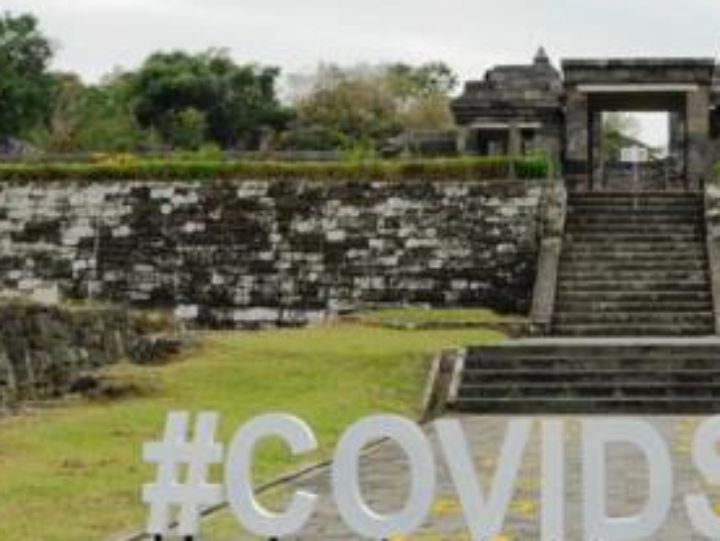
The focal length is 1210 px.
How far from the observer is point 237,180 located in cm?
2058

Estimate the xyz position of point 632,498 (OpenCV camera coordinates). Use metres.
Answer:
(1.68, 1.41, 7.35)

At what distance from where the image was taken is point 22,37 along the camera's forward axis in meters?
51.2

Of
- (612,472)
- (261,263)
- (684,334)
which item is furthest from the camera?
(261,263)

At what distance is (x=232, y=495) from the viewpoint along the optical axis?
15.5ft

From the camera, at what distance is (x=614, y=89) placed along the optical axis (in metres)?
22.8

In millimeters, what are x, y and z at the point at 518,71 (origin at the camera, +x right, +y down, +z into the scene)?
(3414, -4287, 25882)

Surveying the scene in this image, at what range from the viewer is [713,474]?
4.31 m

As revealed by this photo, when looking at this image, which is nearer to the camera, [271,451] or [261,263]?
[271,451]

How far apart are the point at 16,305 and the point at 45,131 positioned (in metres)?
37.8

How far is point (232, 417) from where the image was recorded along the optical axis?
11.1 metres

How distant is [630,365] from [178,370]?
4.80 m

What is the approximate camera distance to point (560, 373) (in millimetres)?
13006

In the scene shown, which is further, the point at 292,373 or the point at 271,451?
the point at 292,373

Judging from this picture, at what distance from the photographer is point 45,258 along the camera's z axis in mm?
20721

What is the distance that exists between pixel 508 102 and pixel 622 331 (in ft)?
32.2

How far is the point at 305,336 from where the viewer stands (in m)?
15.7

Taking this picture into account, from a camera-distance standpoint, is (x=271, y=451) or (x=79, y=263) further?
(x=79, y=263)

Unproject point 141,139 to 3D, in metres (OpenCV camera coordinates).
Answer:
(-7.66, -4.76, 45.92)

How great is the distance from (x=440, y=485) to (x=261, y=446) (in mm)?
2152

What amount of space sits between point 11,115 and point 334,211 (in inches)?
1181

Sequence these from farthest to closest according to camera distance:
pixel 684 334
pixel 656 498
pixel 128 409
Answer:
pixel 684 334 > pixel 128 409 > pixel 656 498

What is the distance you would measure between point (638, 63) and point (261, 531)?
19.6m
